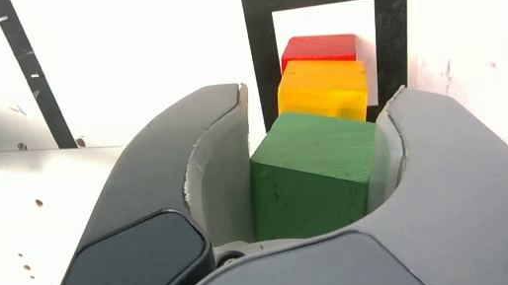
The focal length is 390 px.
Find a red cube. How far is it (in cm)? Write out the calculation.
Location: (312, 47)
Opposite edges: (283, 55), (355, 43)
Size in the image = √((355 − 283)² + (55 − 43)²) = 73 px
Actual size ≈ 4.3 cm
Depth = focal length × actual size / size in the image = 390 × 4.3 / 73 = 23.0 cm
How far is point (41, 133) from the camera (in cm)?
33.7
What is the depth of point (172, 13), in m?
0.26
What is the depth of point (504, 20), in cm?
21.5
